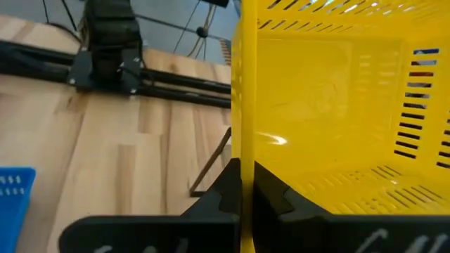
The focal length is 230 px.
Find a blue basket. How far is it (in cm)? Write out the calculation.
Position in the image: (16, 176)
Endpoints: (17, 168), (17, 237)
Size in pixels = 237 - 168 = 69 px
Physical size ≈ 7.8 cm
Depth = focal length · physical size / size in pixels = 230 · 7.8 / 69 = 26.0 cm
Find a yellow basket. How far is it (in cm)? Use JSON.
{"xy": [341, 93], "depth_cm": 22.4}
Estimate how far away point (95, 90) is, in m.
0.455
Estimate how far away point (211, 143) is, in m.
0.478
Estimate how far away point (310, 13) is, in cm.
18.1
